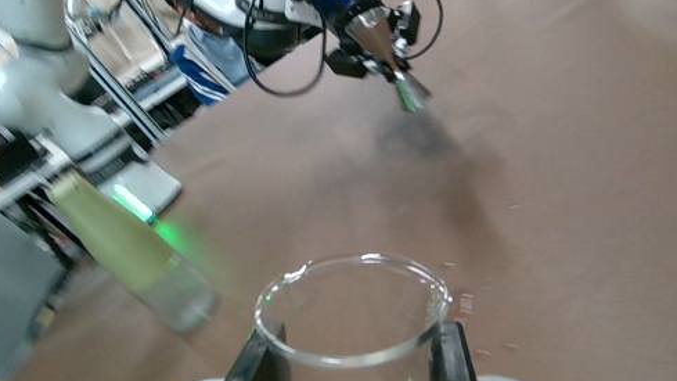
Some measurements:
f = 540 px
Question: Guess the length of the tall olive-green bottle @ (122, 243). Answer in a sentence.
Answer: The actual length of the tall olive-green bottle @ (122, 243) is close to 240 mm.

Question: What gripper opening do I need for the tall olive-green bottle @ (122, 243)? Answer in a sentence.
Answer: The span of the tall olive-green bottle @ (122, 243) from edge to edge is 69 mm.

